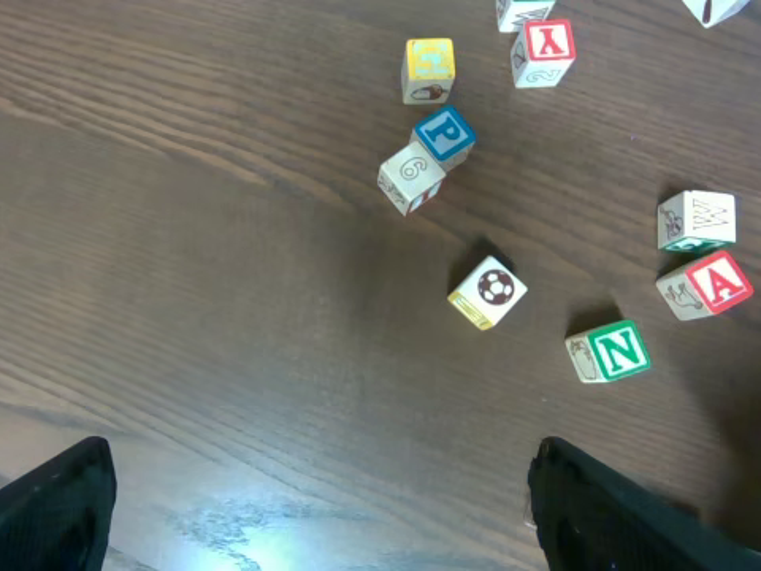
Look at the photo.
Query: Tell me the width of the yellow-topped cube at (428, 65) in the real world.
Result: Looks like 0.033 meters.
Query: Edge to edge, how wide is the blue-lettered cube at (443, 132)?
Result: I'd estimate 0.035 meters.
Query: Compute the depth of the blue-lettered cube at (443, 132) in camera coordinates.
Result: It's about 0.325 meters away.
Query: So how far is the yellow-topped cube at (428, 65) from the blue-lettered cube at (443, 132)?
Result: It comes to 0.048 meters.
